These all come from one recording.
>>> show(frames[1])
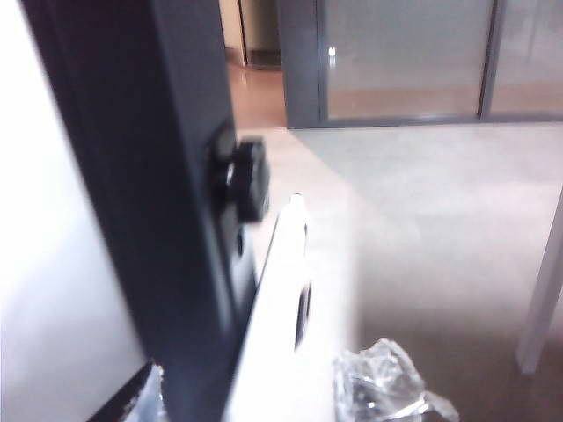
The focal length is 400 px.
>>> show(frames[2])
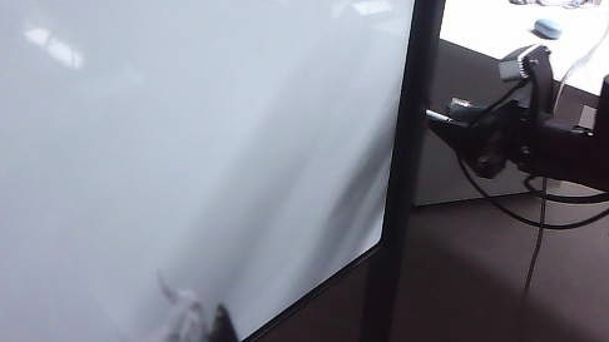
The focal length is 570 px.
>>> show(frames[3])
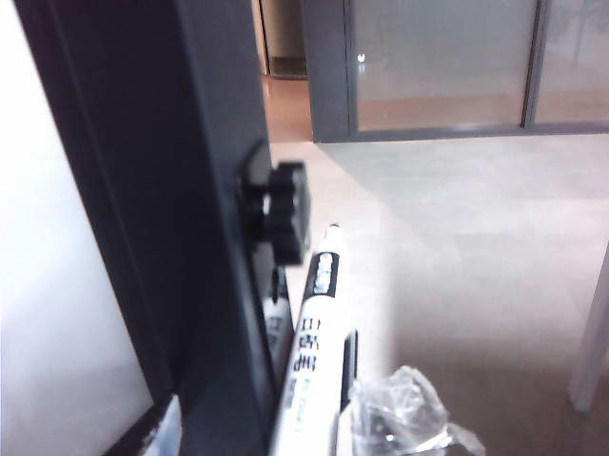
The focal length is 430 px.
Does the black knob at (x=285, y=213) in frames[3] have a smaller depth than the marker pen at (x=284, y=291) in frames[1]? Yes.
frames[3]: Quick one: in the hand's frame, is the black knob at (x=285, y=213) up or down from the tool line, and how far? 3.9 centimetres up.
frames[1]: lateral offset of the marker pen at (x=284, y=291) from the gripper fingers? 0.8 centimetres right.
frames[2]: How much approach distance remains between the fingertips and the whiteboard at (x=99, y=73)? 26.3 centimetres.
